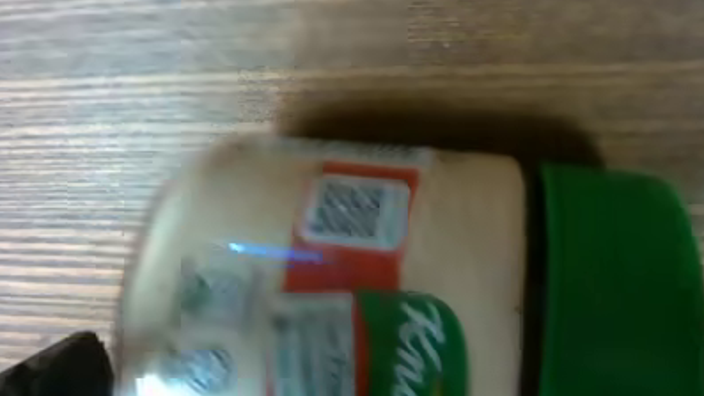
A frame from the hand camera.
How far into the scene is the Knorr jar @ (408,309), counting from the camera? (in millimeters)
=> About 80 mm
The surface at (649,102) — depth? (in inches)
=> About 4.1 in
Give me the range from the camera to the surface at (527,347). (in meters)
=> About 0.081 m
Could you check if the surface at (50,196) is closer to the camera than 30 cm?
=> Yes
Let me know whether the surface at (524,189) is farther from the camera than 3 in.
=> Yes
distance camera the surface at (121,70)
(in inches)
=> About 5.1 in
